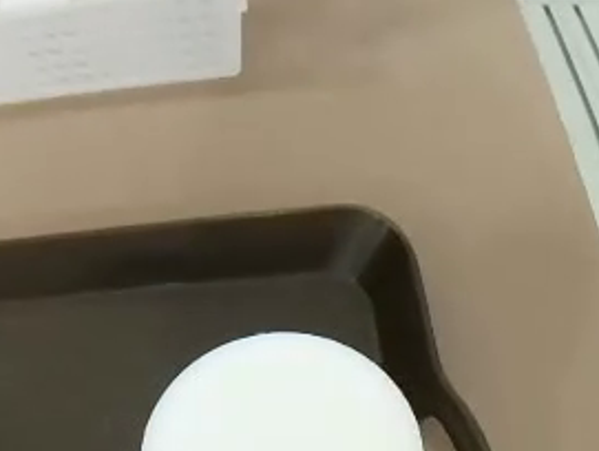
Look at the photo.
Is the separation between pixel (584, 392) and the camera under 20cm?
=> No
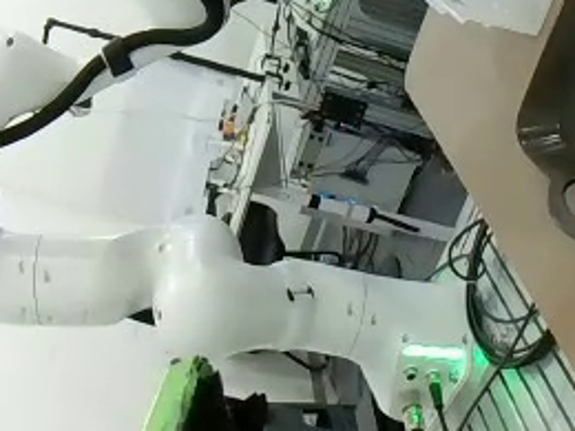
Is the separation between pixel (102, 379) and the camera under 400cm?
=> Yes
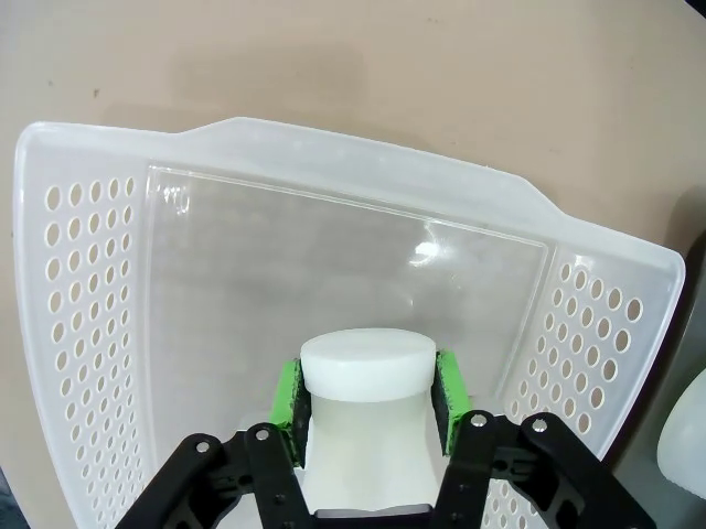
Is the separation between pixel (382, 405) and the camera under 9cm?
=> No
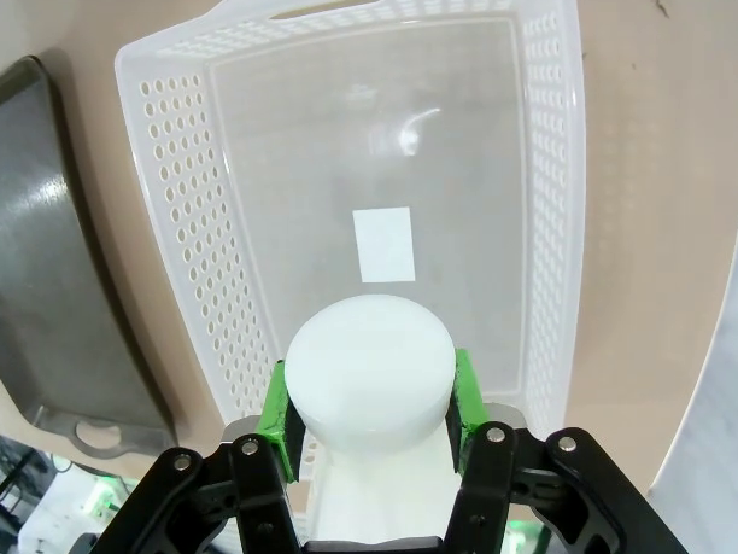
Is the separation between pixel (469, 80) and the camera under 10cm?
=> No
